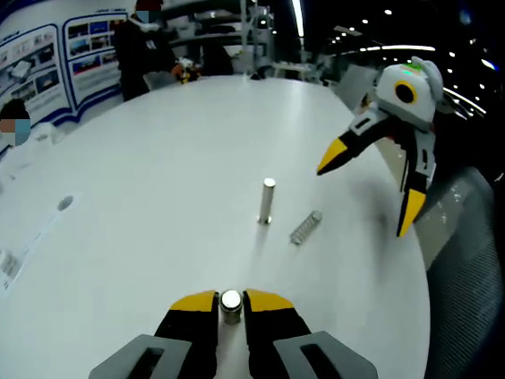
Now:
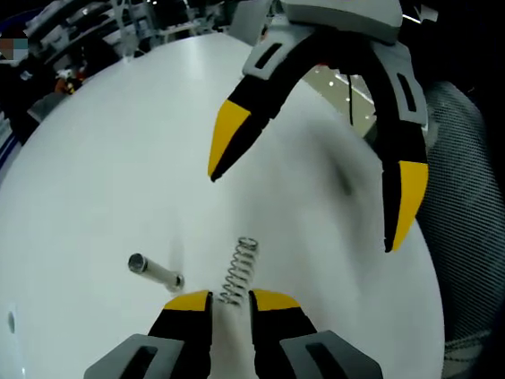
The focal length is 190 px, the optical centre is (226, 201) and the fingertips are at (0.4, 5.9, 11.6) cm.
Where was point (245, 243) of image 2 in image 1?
[314, 216]
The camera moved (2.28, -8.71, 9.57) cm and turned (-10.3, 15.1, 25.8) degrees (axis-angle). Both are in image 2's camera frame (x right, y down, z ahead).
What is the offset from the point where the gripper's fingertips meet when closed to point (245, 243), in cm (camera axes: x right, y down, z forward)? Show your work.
Match in image 1: (314, 216)
Lens distortion: small
Without the rotation = (314, 216) rotated by (10.3, -15.1, -25.8) degrees = (252, 156)
Shift in y = 156 - 243 = -87 px
Pixels from centre = 156 - 201 = -45 px
Depth = (focal length · move down - pixels from centre · move ahead) / shift = (190 · (-8.71) - (-45) · 9.57) / (-87) = (-1654.9 - (-430.65)) / (-87) = -1224.25 / (-87) = 14.1 cm
Right of the camera = (x - centre x) · depth / focal length = (245 - 226) · 14.1 / 190 = 1.4 cm
Down from the camera = (y - centre y) · depth / focal length = (243 - 201) · 14.1 / 190 = 3.1 cm
Offset = (right, down, depth) - fingertips = (1.4, 3.1, 14.1) - (0.4, 5.9, 11.6) = (1.0, -2.8, 2.5) cm
Is that point where the fingertips would close? no
